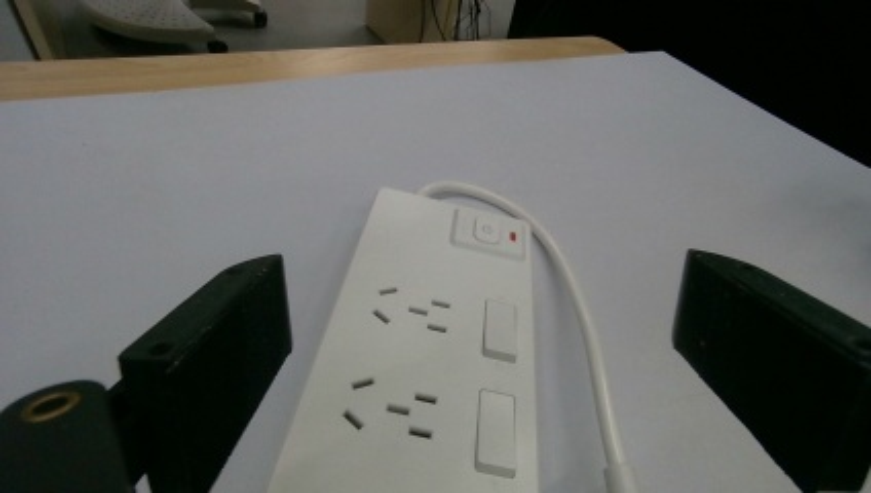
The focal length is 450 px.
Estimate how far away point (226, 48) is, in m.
1.598
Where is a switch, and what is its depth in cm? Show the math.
Location: (498, 446)
Opposite edges: (477, 434), (514, 434)
Size in pixels = 514 - 477 = 37 px
Physical size ≈ 1.3 cm
Depth = focal length × physical size / size in pixels = 450 × 1.3 / 37 = 15.8 cm
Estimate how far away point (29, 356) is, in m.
0.165
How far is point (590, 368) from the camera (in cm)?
18.5
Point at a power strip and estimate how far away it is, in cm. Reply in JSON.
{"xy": [415, 418], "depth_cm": 15.2}
